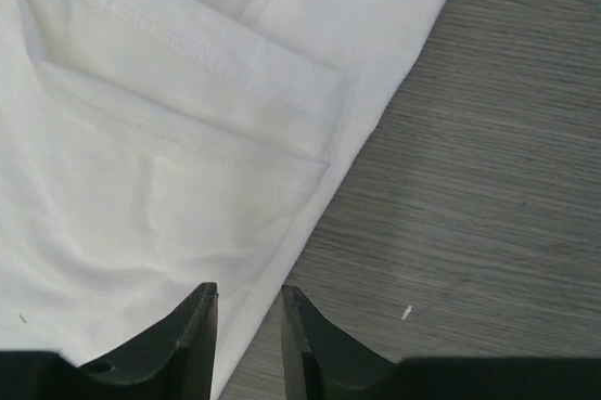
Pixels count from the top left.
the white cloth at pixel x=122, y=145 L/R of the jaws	left
